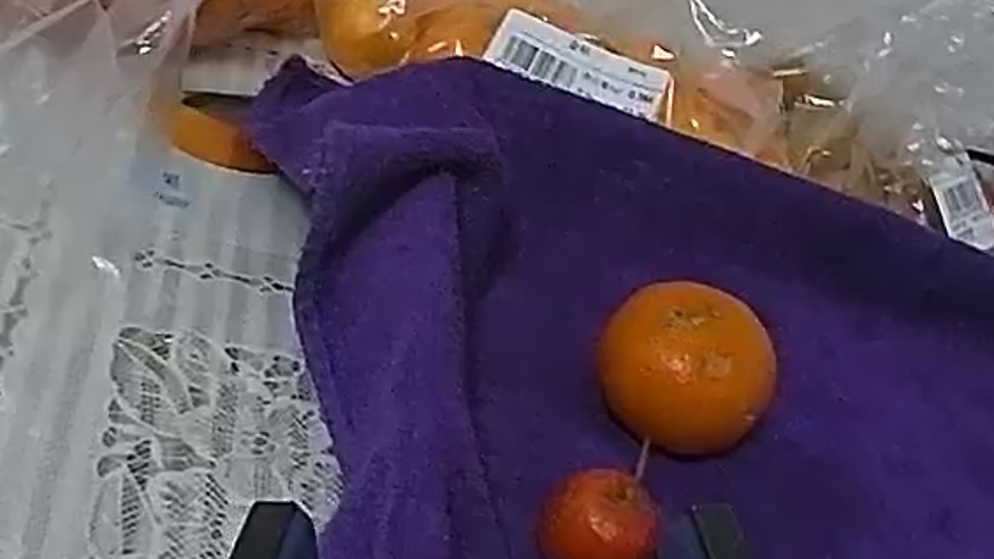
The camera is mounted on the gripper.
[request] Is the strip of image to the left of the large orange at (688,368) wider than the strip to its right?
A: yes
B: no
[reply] A
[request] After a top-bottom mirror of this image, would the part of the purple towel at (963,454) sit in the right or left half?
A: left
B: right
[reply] B
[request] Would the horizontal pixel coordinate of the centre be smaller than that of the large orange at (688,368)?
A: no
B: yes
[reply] B
